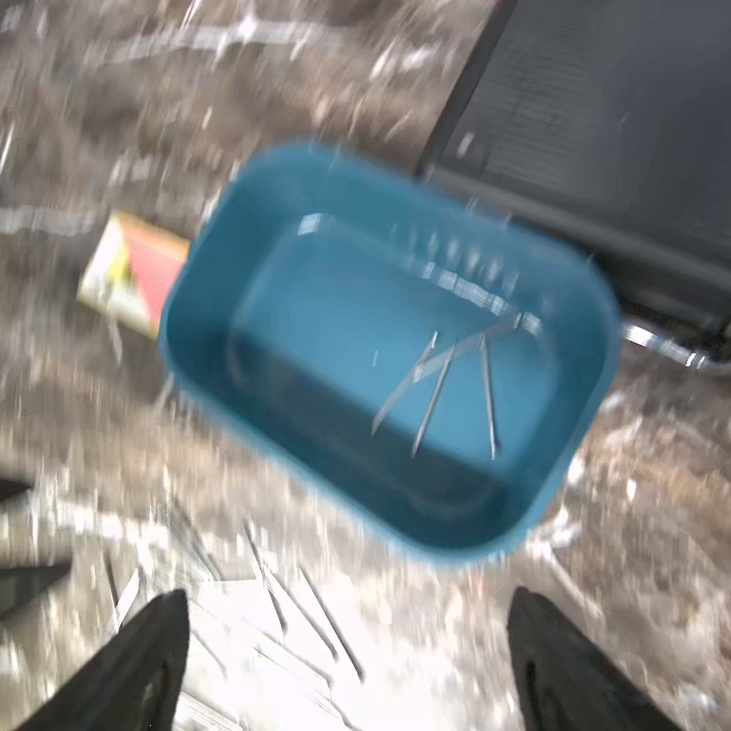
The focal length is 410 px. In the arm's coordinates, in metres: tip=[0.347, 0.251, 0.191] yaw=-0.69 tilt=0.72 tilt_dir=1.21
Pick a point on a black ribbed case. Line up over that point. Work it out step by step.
Black ribbed case: at (713, 158)
Where the gripper would land: (407, 534)
Error right in the image ≈ 0.153 m
Error up in the image ≈ 0.169 m
Image right, in the arm's axes = (cos(yaw), sin(yaw)) = (cos(-0.69), sin(-0.69)) = (0.771, -0.637)
Image up, in the arm's axes = (-sin(yaw), cos(yaw)) = (0.637, 0.771)
Move = error right × image right + error up × image up = 0.153 × (0.771, -0.637) + 0.169 × (0.637, 0.771) = (0.226, 0.033) m
New position = tip + move = (0.347, 0.251) + (0.226, 0.033) = (0.573, 0.284) m
Distance to move = √(0.226² + 0.033²) = 0.228 m
Lined up to begin with (within 0.02 m)? 0.228 ≥ 0.02, so no
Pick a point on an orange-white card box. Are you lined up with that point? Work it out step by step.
Orange-white card box: at (137, 271)
Where the gripper would land: (407, 534)
Error right in the image ≈ -0.214 m
Error up in the image ≈ 0.172 m
Image right, in the arm's axes = (cos(yaw), sin(yaw)) = (cos(-0.69), sin(-0.69)) = (0.771, -0.637)
Image up, in the arm's axes = (-sin(yaw), cos(yaw)) = (0.637, 0.771)
Move = error right × image right + error up × image up = -0.214 × (0.771, -0.637) + 0.172 × (0.637, 0.771) = (-0.055, 0.269) m
New position = tip + move = (0.347, 0.251) + (-0.055, 0.269) = (0.292, 0.520) m
Distance to move = √((-0.055)² + 0.269²) = 0.275 m
Lined up (within 0.02 m)? 0.275 ≥ 0.02, so no
